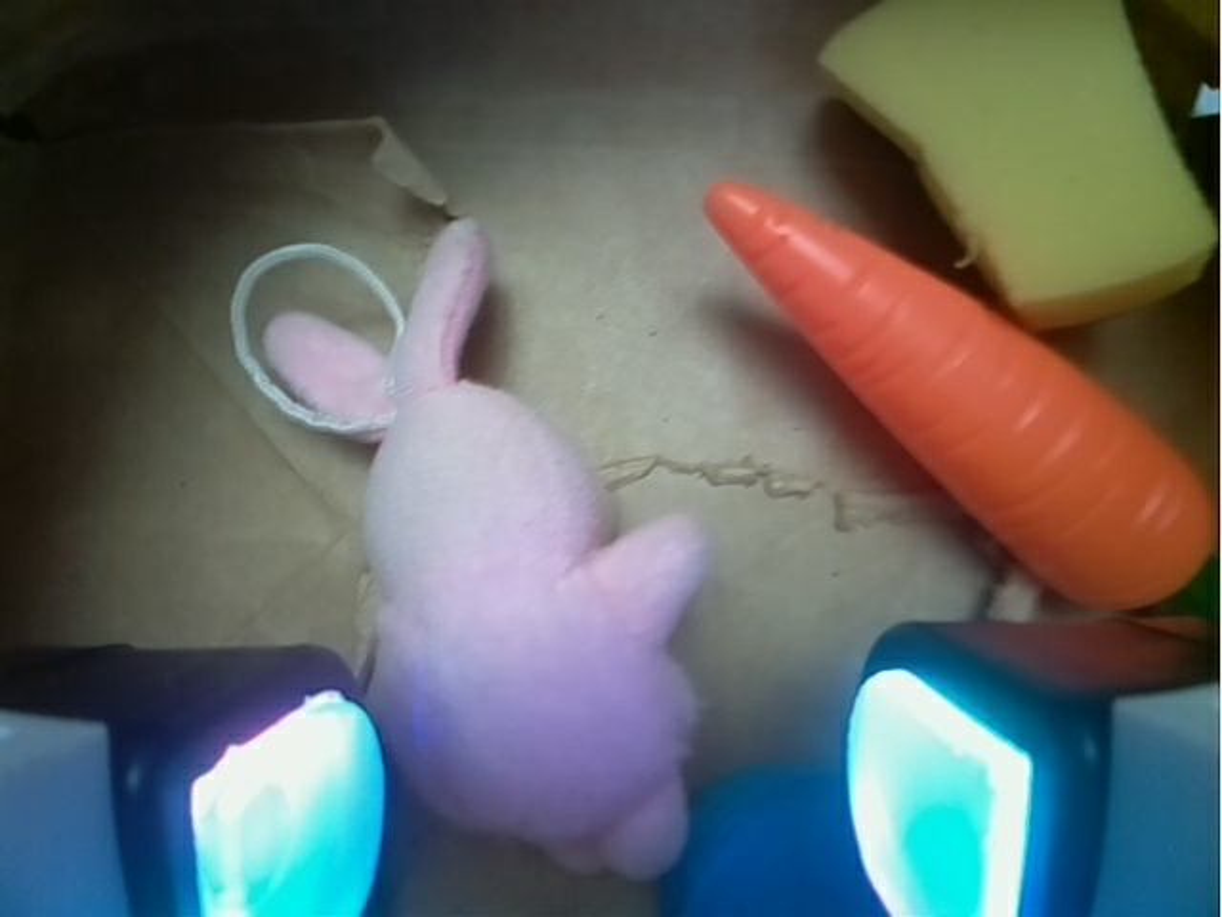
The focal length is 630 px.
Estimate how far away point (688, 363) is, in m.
0.118
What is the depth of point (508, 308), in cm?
11.9
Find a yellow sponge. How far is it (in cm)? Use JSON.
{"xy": [1041, 134], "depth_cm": 7.7}
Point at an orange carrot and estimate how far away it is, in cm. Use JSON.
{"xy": [974, 402], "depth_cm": 8.7}
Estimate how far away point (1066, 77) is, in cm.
7.5
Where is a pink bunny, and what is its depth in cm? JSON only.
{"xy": [505, 621], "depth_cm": 7.9}
